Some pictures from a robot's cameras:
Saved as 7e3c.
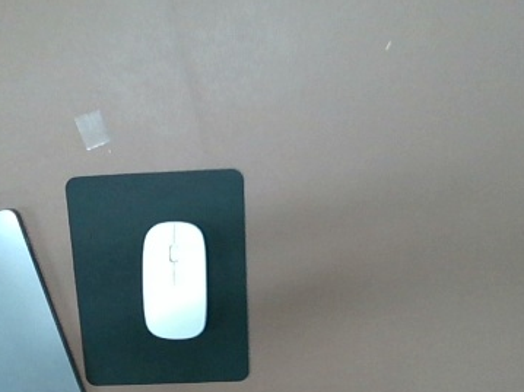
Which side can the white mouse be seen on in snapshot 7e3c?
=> Left.
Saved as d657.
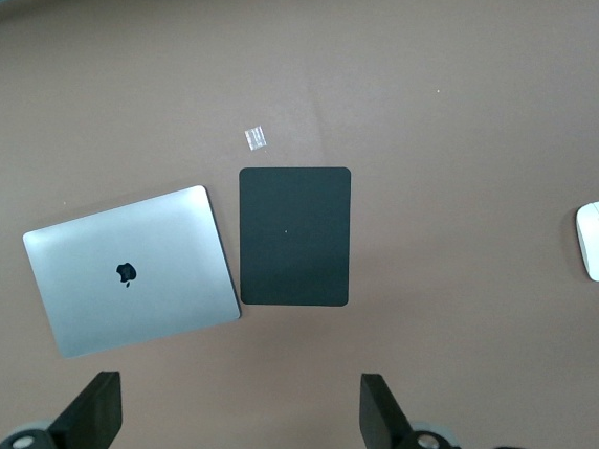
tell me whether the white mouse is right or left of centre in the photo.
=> Right.
